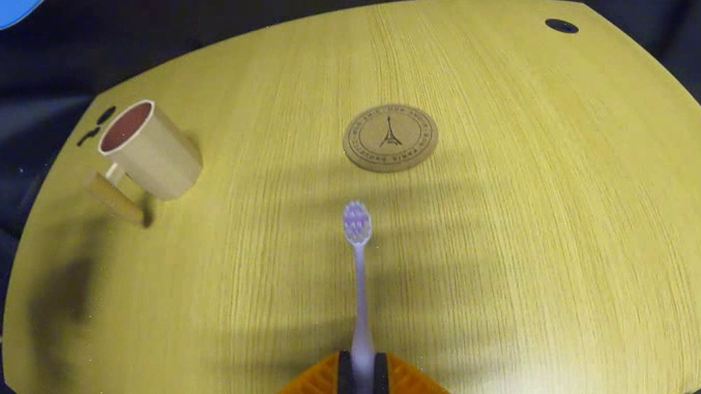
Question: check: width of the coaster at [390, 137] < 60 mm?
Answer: nope

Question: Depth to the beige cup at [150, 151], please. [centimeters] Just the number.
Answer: 27.7

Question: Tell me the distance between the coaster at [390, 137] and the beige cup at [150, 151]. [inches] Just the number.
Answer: 9.3

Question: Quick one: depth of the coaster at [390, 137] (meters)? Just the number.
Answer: 0.309

